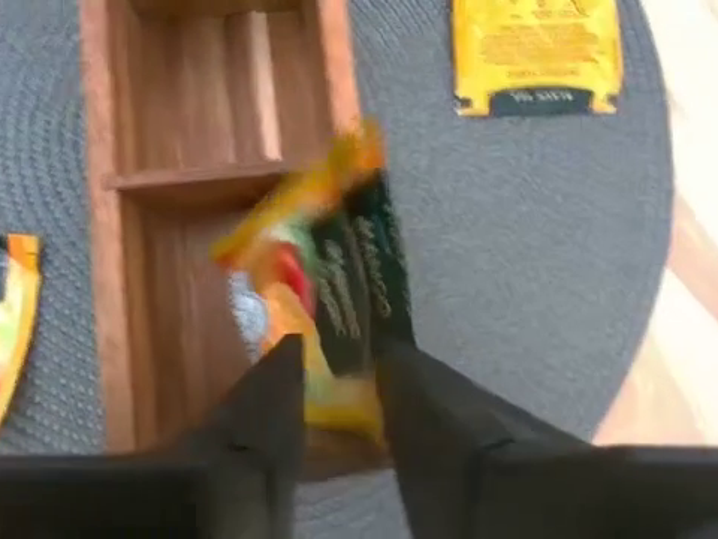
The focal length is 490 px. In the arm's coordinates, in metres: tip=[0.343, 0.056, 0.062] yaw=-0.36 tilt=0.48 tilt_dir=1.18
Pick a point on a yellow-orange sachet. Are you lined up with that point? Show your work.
Yellow-orange sachet: at (319, 285)
Spot straight below the gripper: (341, 353)
Gap right in the picture ≈ -0.004 m
Gap up in the picture ≈ 0.018 m
Picture right, in the arm's axes = (cos(yaw), sin(yaw)) = (cos(-0.36), sin(-0.36)) = (0.936, -0.352)
Picture up, in the arm's axes = (-sin(yaw), cos(yaw)) = (0.352, 0.936)
Move = gap right * picture right + gap up * picture up = -0.004 * (0.936, -0.352) + 0.018 * (0.352, 0.936) = (0.003, 0.018) m
Target = tip + move = (0.343, 0.056) + (0.003, 0.018) = (0.346, 0.074) m
Length of the move = sqrt(0.003^2 + 0.018^2) = 0.018 m
Lined up (within 0.02 m)? 0.018 < 0.02, so yes
